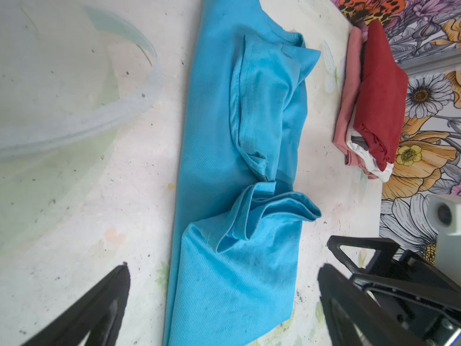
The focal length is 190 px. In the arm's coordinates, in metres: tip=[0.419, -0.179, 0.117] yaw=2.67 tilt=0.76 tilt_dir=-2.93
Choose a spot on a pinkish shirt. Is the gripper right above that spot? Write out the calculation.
Pinkish shirt: pixel (347, 99)
Going straight down, the gripper lands at: (155, 224)
Error right in the picture ~ 0.357 m
Error up in the picture ~ 0.167 m
Picture right, in the arm's axes = (cos(yaw), sin(yaw)) = (cos(2.67), sin(2.67)) = (-0.891, 0.454)
Picture up, in the arm's axes = (-sin(yaw), cos(yaw)) = (-0.454, -0.891)
Move = error right * picture right + error up * picture up = 0.357 * (-0.891, 0.454) + 0.167 * (-0.454, -0.891) = (-0.394, 0.013) m
Goal = tip + move = (0.419, -0.179) + (-0.394, 0.013) = (0.025, -0.166) m
Distance to move = sqrt((-0.394)**2 + 0.013**2) = 0.394 m
Lined up (within 0.02 m)? 0.394 >= 0.02, so no
